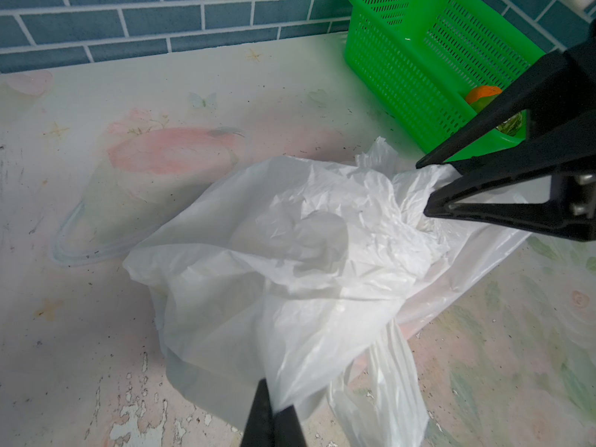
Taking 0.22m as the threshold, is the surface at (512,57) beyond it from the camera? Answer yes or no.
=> yes
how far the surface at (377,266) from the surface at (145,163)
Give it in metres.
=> roughly 0.323m
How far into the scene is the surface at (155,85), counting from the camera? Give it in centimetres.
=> Depth: 37.7cm.
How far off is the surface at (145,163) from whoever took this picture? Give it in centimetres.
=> It's about 31.1cm away.
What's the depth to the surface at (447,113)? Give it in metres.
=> It's about 0.402m away.
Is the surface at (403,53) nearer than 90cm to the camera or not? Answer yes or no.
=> yes
